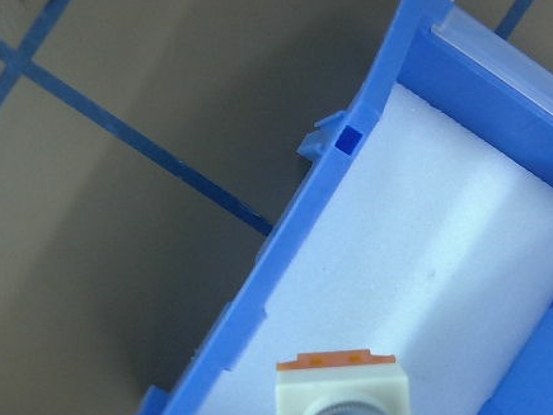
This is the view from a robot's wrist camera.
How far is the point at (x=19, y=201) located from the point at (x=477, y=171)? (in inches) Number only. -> 11.6
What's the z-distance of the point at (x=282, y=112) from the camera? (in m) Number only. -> 0.384
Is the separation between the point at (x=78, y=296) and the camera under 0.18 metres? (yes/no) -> No.
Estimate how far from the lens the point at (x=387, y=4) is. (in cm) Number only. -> 38.3
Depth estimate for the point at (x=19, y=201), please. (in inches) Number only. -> 15.1
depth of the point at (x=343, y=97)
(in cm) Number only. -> 38.6
